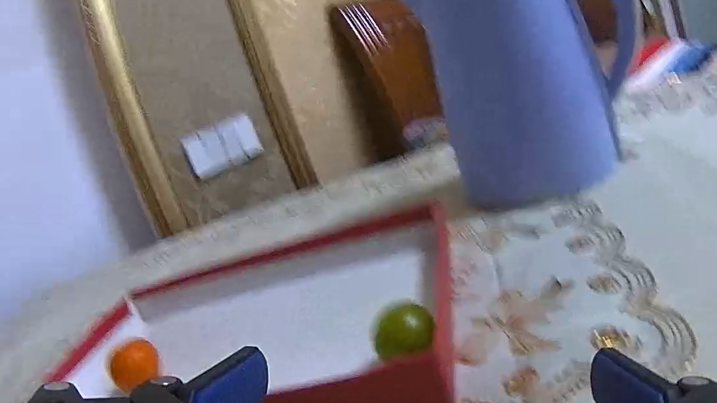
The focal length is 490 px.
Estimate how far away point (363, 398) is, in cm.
20.9
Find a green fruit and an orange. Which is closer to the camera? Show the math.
Green fruit: pixel (404, 330), depth ≈ 23.6 cm
Orange: pixel (134, 365), depth ≈ 29.6 cm
Comparison: 23.6 < 29.6
Closer: green fruit
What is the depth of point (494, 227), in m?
0.39
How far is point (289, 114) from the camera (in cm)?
116.0
